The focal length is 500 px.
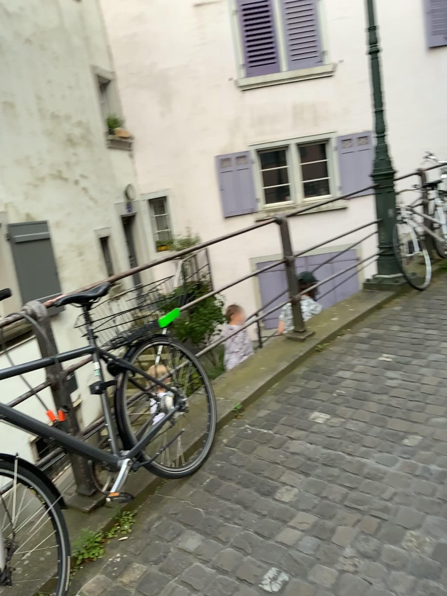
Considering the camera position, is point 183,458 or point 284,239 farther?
point 284,239

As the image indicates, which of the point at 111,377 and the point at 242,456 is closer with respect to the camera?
the point at 111,377

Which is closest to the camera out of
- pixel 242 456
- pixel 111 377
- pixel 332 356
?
pixel 111 377

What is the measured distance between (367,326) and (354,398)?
1128 mm

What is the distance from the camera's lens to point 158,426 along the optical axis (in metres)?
2.35

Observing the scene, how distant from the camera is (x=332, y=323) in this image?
3980mm

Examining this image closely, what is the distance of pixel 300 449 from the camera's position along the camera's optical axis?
2486mm

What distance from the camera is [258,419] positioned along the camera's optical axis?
2812 millimetres

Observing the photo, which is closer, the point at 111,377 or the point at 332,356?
the point at 111,377

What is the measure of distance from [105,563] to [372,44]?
14.1 ft

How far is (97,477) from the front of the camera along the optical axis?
2.27 m

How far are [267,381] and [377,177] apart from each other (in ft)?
7.59

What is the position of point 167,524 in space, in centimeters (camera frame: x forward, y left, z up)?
(212, 24, -97)

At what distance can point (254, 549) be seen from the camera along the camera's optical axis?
1915mm

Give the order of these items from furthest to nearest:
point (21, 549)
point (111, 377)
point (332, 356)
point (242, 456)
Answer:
point (332, 356)
point (242, 456)
point (111, 377)
point (21, 549)

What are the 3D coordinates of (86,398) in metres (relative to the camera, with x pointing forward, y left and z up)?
(2.27, 0.63, -0.46)

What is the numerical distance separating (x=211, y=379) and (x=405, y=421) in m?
1.24

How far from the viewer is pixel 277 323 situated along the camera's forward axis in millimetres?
4359

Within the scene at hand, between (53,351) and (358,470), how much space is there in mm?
1445

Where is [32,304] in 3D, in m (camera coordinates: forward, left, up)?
(2.12, 0.82, -0.04)

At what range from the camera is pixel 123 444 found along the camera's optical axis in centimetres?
224

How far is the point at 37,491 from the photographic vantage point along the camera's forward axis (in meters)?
1.80

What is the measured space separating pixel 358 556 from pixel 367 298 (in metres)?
2.92
